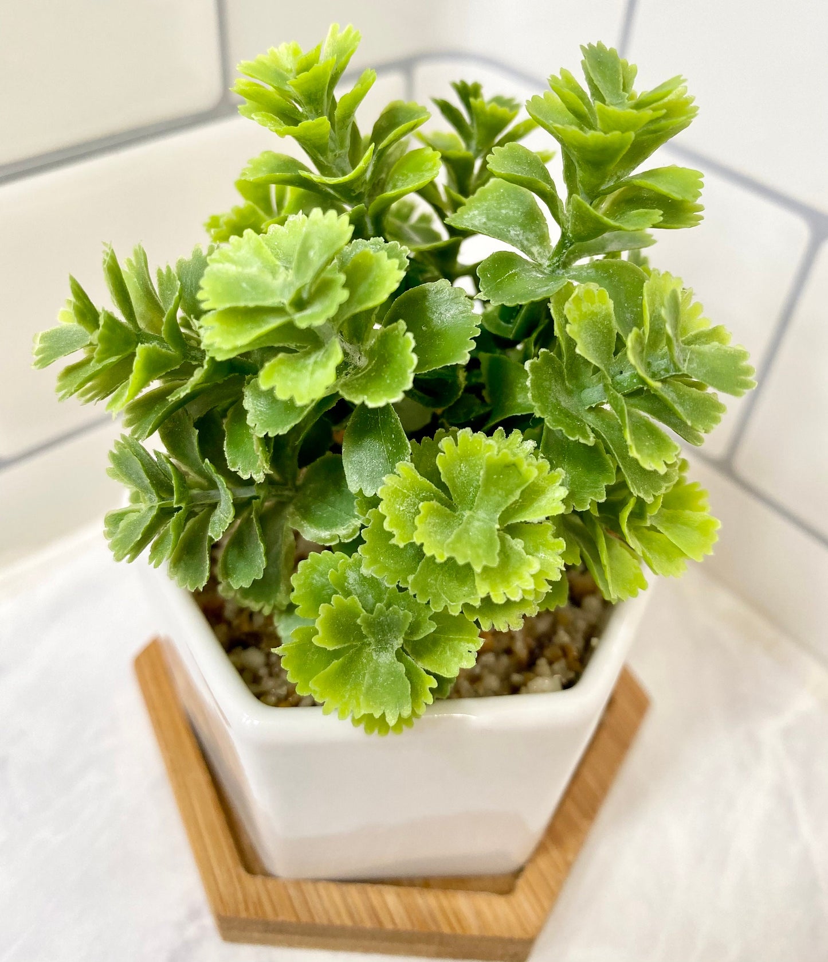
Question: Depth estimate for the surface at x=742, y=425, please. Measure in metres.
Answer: around 0.307 metres

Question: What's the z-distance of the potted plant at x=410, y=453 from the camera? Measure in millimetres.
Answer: around 192 millimetres

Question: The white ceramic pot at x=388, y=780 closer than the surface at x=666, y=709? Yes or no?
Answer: yes

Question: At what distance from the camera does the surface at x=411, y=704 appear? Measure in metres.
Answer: around 0.197 metres

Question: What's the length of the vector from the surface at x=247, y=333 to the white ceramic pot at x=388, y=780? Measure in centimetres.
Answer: around 8.9 centimetres

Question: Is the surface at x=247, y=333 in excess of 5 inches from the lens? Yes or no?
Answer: yes

